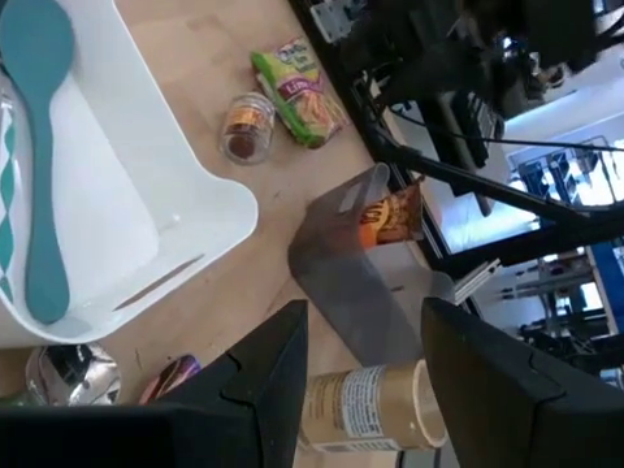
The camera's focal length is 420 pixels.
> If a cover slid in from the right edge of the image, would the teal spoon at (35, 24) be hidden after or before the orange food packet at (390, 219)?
after
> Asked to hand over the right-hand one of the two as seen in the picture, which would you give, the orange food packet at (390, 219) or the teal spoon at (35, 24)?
the orange food packet
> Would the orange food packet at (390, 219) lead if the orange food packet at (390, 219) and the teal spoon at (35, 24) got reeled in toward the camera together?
no
